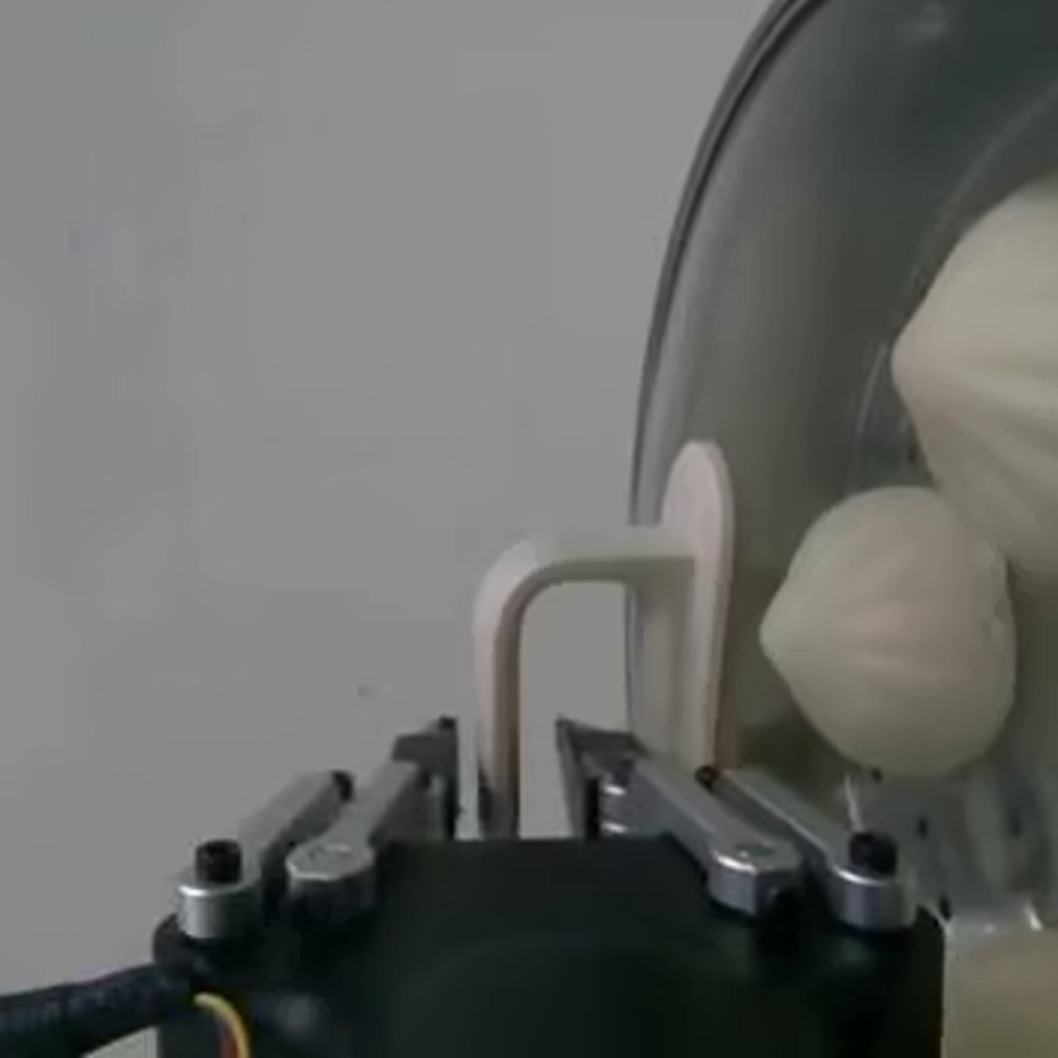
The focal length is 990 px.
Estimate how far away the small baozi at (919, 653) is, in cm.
23.8
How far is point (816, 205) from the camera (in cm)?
25.6
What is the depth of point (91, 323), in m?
0.473
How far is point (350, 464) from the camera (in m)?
0.489
